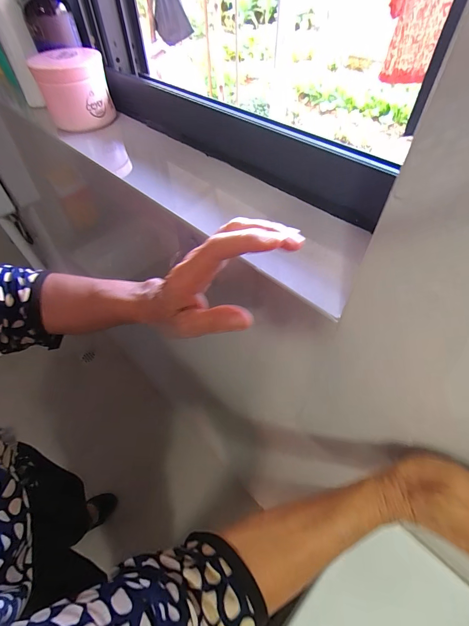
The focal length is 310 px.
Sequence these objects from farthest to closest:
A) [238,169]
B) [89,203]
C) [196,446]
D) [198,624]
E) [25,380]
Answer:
[89,203] > [25,380] > [196,446] > [238,169] > [198,624]

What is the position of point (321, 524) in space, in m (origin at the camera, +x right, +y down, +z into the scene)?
(0.072, 0.174, 0.255)

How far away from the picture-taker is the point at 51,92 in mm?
452

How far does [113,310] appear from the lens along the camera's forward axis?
0.294 m

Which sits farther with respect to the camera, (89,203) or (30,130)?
(89,203)

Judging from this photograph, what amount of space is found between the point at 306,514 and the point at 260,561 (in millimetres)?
51

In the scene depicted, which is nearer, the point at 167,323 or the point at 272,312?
the point at 167,323

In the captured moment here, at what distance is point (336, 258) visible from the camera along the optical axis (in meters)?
0.388

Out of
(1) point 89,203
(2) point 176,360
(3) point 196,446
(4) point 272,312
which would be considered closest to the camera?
(4) point 272,312

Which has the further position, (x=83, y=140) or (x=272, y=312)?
(x=83, y=140)

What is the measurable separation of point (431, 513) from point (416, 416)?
7.4 centimetres

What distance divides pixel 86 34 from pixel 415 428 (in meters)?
0.734

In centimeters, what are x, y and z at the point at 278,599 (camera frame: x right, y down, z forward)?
(3.5, 22.7, 24.5)

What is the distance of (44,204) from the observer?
164.0cm

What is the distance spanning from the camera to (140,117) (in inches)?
19.92

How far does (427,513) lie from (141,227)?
1784 mm

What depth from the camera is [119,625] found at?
197 mm

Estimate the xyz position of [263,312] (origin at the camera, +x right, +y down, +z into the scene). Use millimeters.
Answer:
(32, -1, 334)

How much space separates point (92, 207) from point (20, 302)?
5.203ft

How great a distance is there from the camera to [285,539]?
256mm

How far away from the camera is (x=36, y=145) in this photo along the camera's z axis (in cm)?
145.8

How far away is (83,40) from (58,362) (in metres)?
1.268

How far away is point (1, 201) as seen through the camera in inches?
47.44
